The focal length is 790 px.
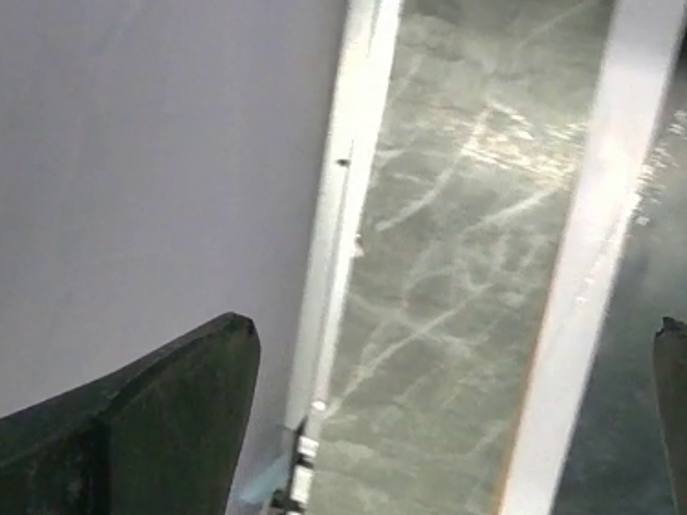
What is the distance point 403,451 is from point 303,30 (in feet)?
0.508

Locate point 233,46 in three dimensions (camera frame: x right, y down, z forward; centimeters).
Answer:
(-2.5, -5.0, 19.2)

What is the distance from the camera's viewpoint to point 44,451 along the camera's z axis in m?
0.091

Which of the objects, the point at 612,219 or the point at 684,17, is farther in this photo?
the point at 612,219

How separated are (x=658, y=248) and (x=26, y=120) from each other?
159mm

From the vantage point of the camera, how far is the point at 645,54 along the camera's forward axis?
18.9 cm

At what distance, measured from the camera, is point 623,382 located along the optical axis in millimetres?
238

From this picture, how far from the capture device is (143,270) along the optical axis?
0.192m

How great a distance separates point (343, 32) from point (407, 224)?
6.0 cm

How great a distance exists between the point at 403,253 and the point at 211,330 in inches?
4.66

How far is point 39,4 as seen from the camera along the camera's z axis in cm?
13.6

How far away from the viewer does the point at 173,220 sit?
7.74 inches

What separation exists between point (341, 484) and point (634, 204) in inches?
6.53

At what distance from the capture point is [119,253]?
182 mm

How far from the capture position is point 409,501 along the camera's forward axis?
30.3cm

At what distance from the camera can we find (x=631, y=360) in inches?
9.21

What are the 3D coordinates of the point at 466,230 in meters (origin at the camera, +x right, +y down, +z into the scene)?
(0.037, -0.008, 0.236)

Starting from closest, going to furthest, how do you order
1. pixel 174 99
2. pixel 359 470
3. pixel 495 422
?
pixel 174 99 < pixel 495 422 < pixel 359 470

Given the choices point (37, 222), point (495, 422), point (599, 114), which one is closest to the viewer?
point (37, 222)

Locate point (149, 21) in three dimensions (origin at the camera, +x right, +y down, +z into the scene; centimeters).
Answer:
(-3.7, -4.7, 16.3)

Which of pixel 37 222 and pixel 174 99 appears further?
pixel 174 99

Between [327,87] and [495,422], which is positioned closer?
[327,87]

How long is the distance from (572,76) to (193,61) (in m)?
0.095
